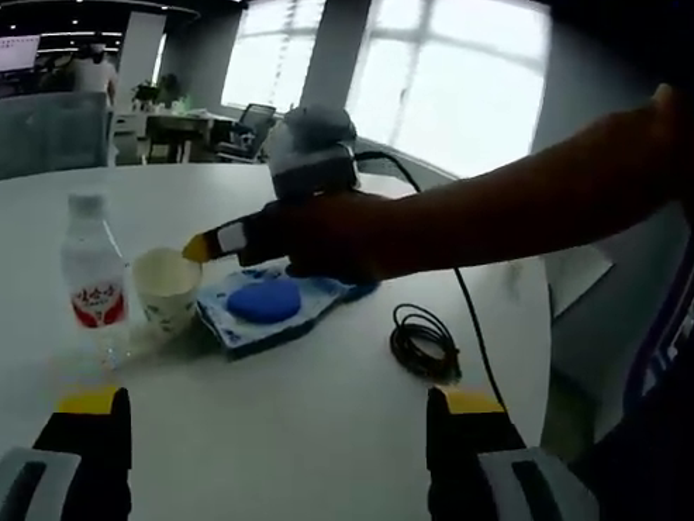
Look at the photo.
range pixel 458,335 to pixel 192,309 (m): 0.380
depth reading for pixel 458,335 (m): 0.438
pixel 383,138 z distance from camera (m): 2.339
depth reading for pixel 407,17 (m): 1.847
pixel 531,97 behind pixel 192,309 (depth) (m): 1.213
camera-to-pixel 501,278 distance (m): 0.698
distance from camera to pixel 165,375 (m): 0.239
